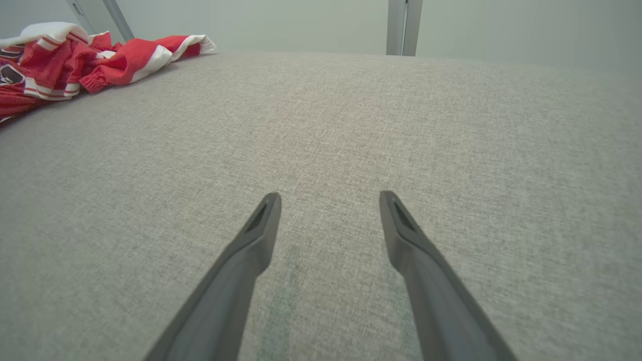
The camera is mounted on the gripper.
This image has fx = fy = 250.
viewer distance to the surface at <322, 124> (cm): 20
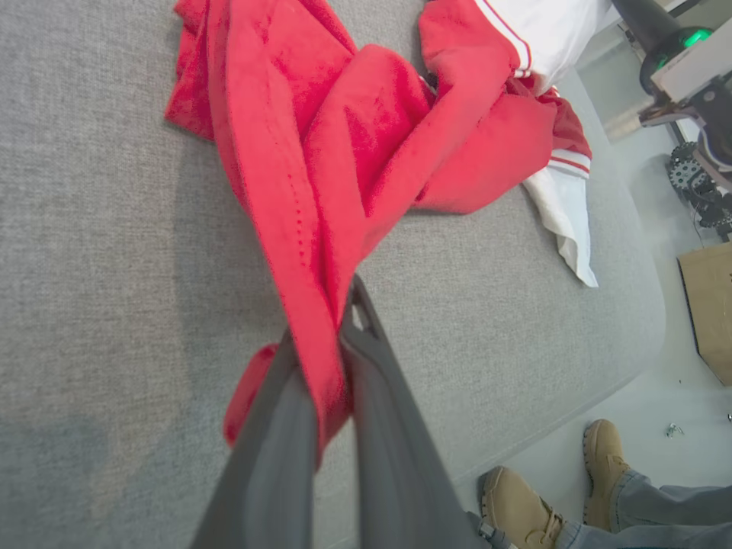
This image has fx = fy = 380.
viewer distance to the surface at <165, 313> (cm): 12
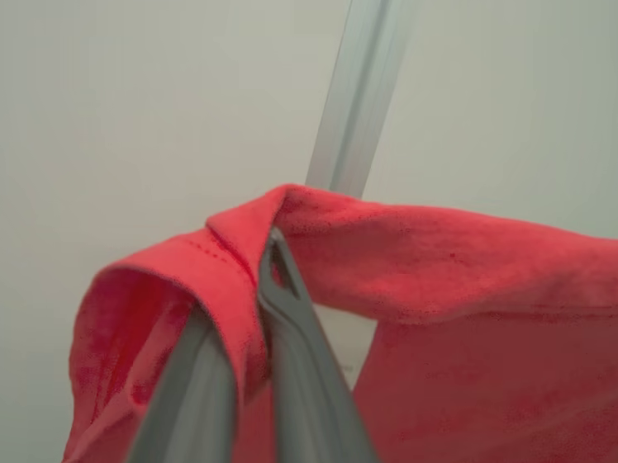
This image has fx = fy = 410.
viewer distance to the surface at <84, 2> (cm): 30
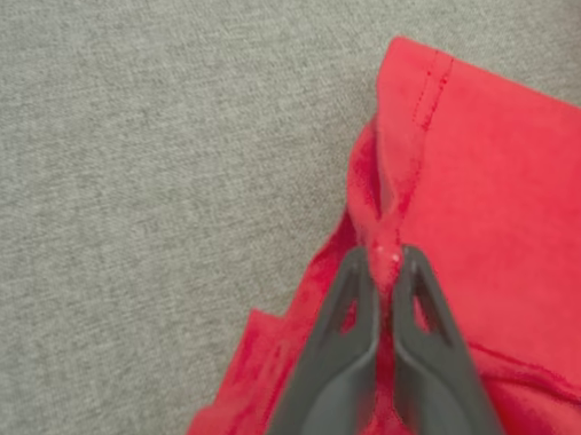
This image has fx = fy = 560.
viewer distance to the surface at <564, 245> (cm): 13
